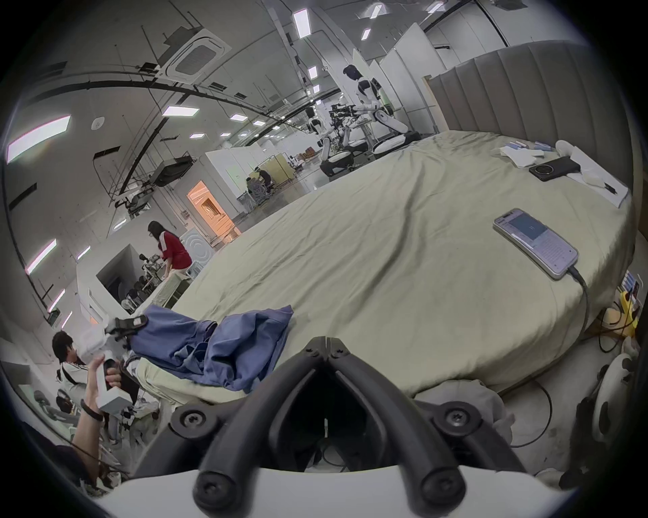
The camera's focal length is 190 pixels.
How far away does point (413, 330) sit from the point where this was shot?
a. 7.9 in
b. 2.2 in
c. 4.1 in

a

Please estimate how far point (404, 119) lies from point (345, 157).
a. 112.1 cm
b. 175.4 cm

b

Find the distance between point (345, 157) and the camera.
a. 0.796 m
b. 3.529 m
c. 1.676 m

b

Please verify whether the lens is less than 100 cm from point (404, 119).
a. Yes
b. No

b

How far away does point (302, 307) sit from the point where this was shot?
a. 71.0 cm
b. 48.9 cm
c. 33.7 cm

c

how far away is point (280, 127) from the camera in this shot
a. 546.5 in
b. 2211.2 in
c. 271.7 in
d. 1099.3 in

c

